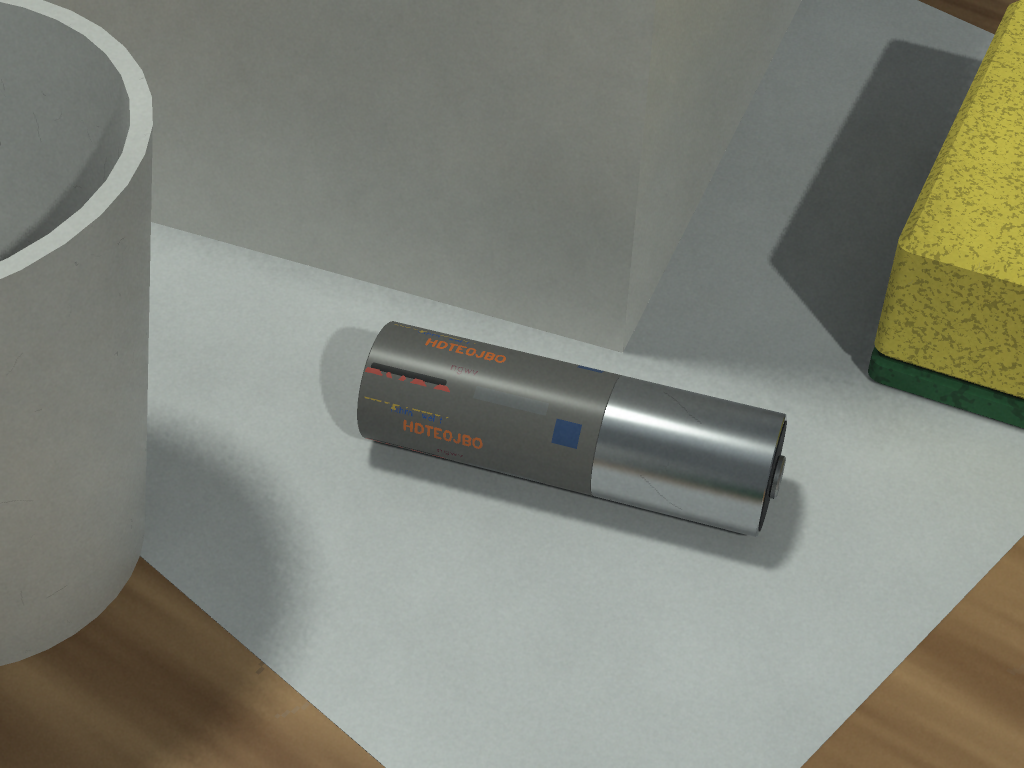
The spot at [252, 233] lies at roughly 33 cm from the camera.
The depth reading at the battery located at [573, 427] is 27 cm.
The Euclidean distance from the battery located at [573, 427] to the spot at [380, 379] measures 3 cm.
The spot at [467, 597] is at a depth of 27 cm.
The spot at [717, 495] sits 27 cm from the camera.
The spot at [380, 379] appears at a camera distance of 28 cm.
